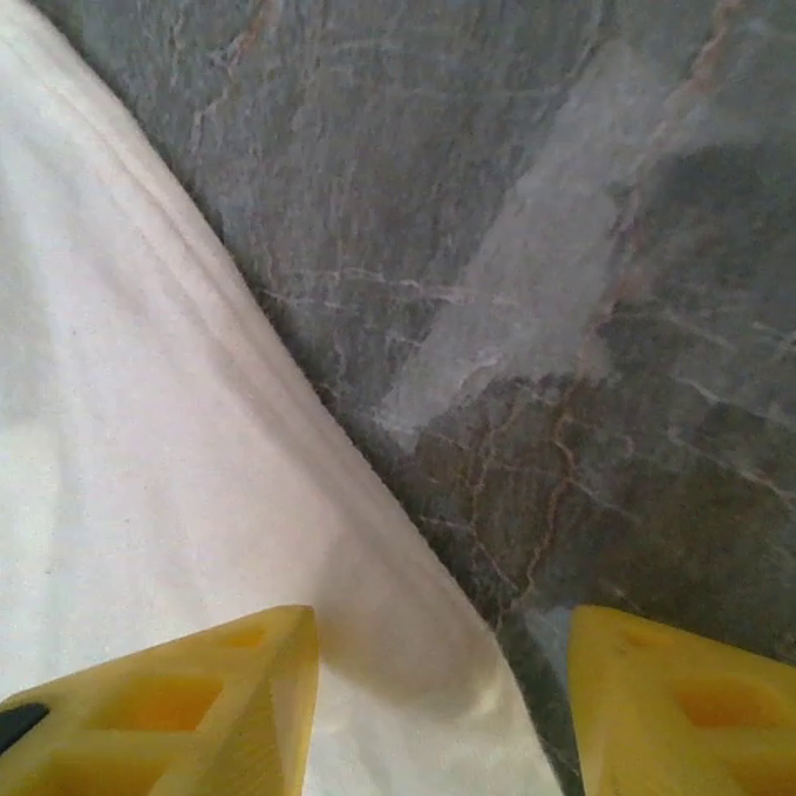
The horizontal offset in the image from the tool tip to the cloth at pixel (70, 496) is 8 cm to the left.
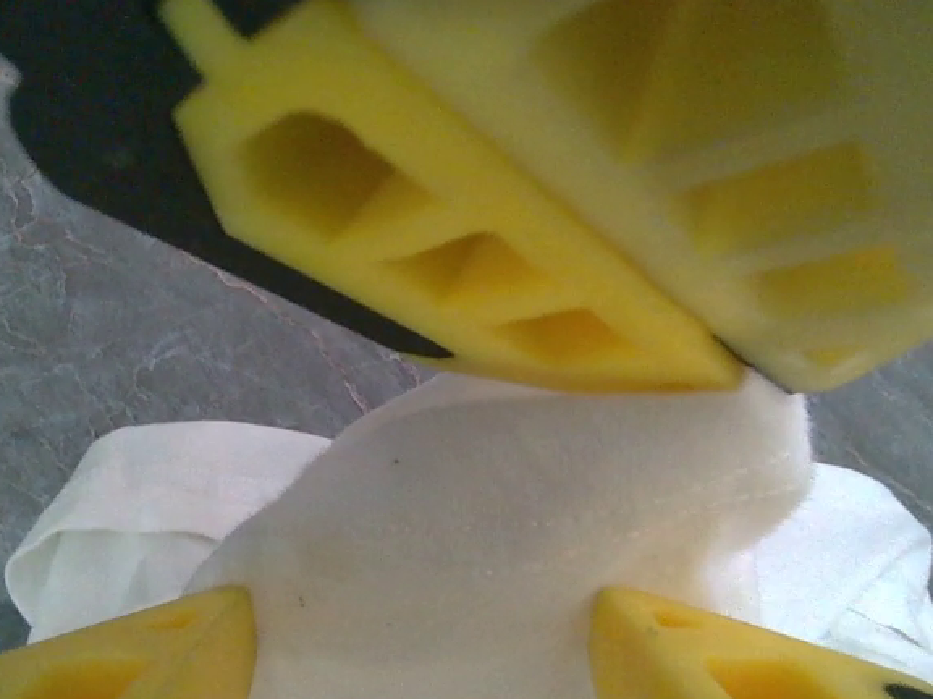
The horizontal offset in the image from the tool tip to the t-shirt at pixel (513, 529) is 1 cm to the right.
